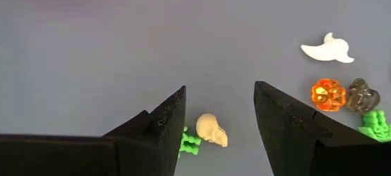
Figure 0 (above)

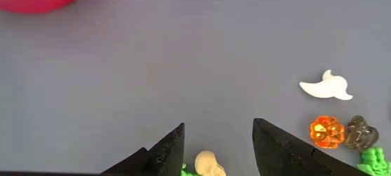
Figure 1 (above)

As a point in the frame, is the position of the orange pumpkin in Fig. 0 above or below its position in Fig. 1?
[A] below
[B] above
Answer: B
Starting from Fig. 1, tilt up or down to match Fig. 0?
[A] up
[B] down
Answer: B
